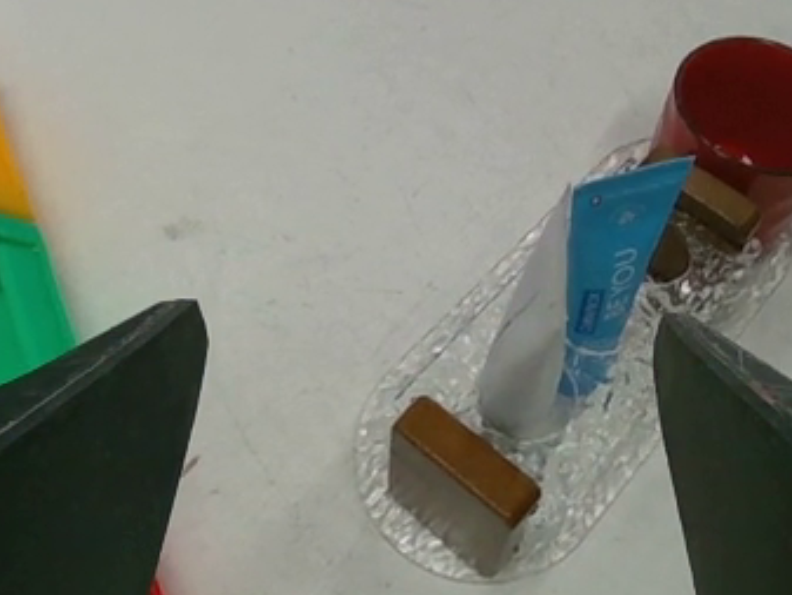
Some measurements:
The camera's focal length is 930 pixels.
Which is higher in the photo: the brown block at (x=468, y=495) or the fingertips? the fingertips
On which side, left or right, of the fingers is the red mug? right
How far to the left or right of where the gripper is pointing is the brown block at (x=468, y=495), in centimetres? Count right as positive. +0.9
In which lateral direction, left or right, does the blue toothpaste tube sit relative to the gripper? right
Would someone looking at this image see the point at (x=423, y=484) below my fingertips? yes
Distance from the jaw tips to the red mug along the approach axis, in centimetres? 28.4
